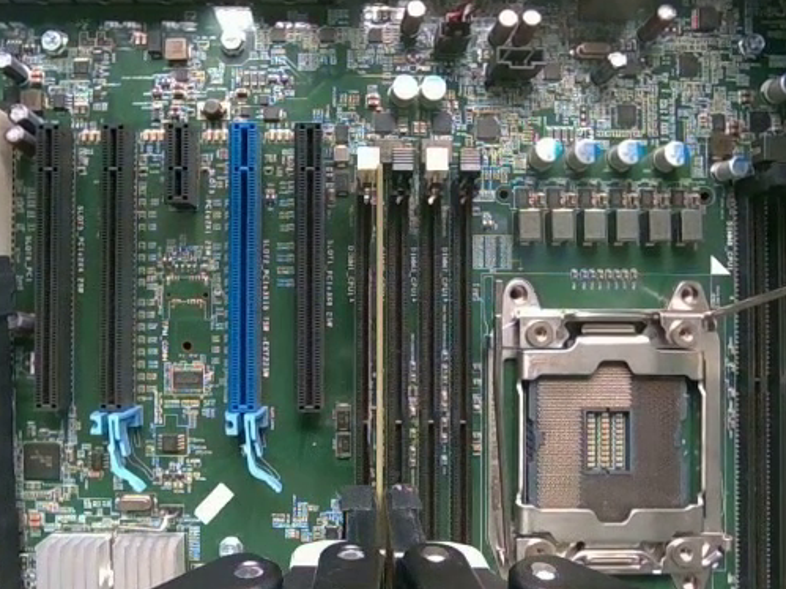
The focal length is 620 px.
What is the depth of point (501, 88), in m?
0.204
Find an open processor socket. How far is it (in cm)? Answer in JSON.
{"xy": [608, 435], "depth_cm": 19.9}
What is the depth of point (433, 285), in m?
0.201
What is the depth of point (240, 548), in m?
0.201
